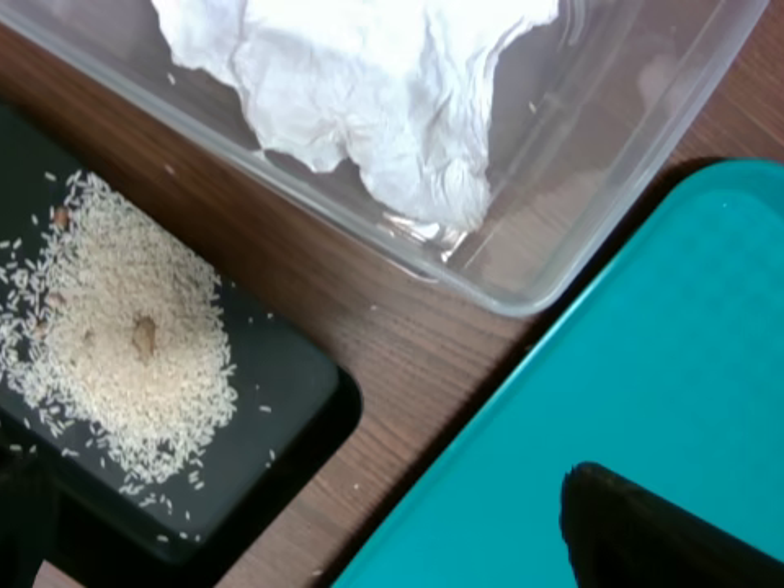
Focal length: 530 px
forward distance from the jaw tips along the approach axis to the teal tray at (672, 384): 18.4 centimetres
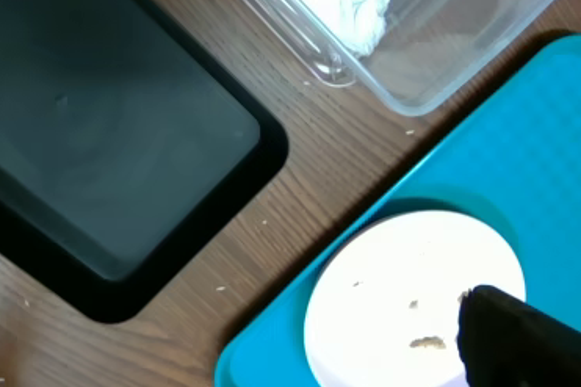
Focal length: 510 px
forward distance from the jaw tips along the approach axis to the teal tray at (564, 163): 29.0 centimetres
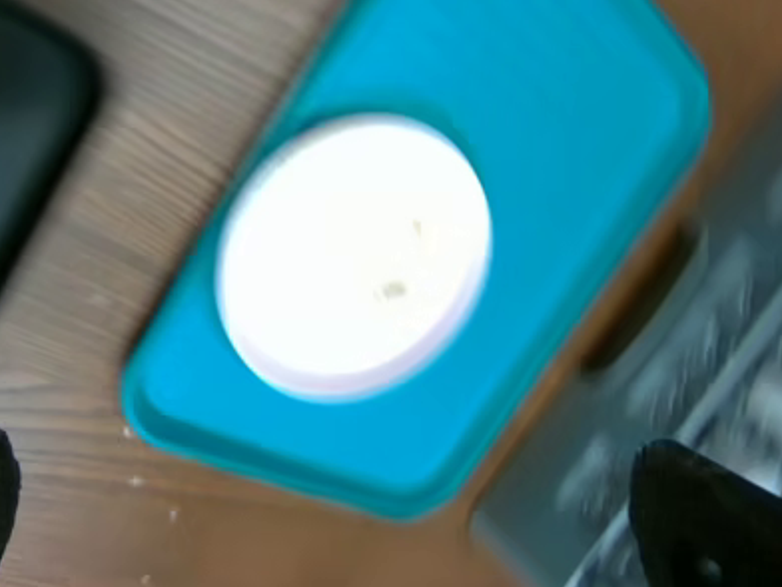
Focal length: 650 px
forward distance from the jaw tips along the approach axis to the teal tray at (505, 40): 35.7 centimetres
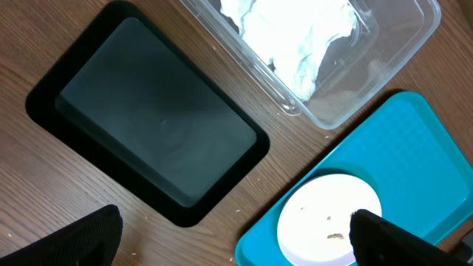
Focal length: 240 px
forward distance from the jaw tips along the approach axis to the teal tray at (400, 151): 29.1 centimetres
